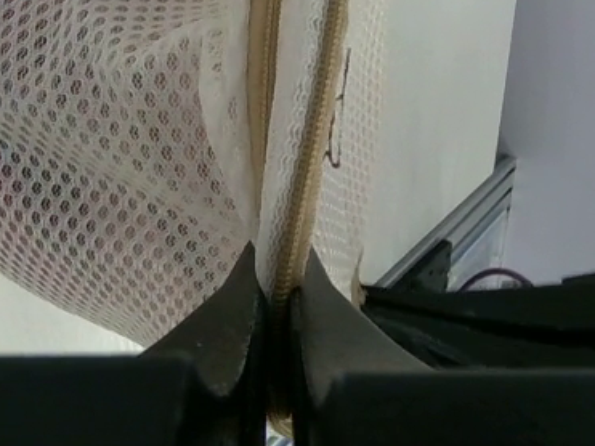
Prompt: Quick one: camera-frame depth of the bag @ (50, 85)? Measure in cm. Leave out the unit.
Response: 15.3

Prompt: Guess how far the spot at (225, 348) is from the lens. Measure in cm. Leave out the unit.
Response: 8.3

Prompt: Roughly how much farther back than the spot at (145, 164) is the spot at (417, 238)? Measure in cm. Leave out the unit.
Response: 47.3

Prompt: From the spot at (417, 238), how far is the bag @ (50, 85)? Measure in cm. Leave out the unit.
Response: 50.8

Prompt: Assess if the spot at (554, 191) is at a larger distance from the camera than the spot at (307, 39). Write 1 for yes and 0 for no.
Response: 1

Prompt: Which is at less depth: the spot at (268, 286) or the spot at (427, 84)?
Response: spot at (268, 286)

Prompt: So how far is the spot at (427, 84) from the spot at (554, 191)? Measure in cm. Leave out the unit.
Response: 34.9

